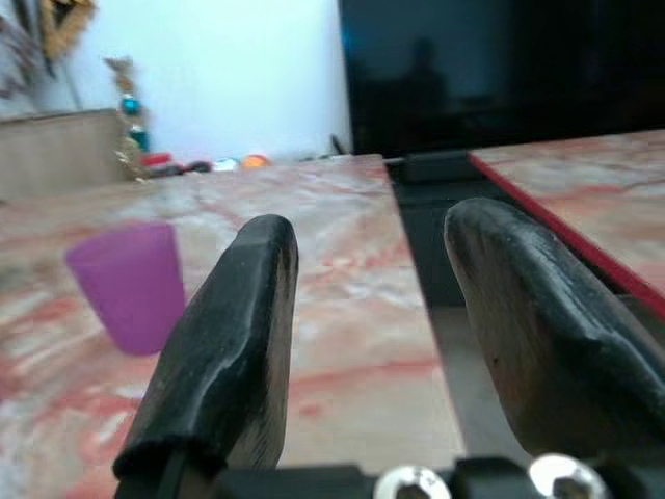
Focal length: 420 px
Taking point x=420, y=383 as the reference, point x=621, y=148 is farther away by 524mm.
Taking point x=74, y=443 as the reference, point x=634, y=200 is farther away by 273mm.
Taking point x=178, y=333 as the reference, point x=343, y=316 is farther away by 237mm.
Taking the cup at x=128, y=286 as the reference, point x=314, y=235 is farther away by 194mm.
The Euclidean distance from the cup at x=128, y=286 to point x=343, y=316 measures 147mm.
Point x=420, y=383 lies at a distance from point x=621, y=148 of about 753mm.
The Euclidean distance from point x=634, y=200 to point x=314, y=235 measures 380mm.
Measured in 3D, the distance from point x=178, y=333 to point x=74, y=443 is 209mm.
